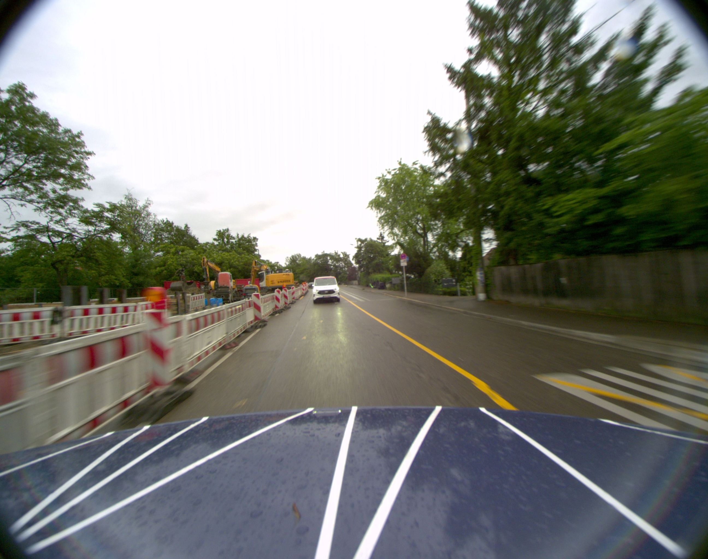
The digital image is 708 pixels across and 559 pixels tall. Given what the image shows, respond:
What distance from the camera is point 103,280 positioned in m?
21.2

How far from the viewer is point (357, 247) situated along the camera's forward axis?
42.6 meters

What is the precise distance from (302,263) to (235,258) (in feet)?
128

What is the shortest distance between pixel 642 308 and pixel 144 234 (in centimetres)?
3818

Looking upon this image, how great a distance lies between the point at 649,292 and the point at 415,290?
16173mm

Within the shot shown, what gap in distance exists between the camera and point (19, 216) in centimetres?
2087

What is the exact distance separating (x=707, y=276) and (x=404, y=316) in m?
7.73

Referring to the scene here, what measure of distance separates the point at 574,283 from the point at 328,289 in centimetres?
1336

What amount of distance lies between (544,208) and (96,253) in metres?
30.4

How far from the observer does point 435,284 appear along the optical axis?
729 inches

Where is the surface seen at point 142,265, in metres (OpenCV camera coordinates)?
(-22.58, -1.73, 26.33)

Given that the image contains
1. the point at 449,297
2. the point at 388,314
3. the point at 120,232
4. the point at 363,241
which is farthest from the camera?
the point at 363,241

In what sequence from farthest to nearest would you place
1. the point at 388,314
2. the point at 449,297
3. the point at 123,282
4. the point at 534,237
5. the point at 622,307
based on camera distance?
1. the point at 123,282
2. the point at 449,297
3. the point at 388,314
4. the point at 534,237
5. the point at 622,307

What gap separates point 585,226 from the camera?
7307mm

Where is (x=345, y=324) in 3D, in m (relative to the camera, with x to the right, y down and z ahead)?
(-0.36, 1.59, 9.29)

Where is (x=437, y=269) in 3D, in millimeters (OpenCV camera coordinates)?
(6142, -935, 18586)

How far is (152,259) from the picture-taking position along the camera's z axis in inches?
1076

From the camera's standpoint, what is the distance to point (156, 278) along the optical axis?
30.5m

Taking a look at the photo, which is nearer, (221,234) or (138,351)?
(138,351)

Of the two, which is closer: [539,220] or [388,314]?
[539,220]

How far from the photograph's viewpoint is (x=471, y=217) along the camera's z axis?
958 cm

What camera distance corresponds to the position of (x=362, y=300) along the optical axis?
1852 centimetres

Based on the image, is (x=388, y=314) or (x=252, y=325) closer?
(x=252, y=325)
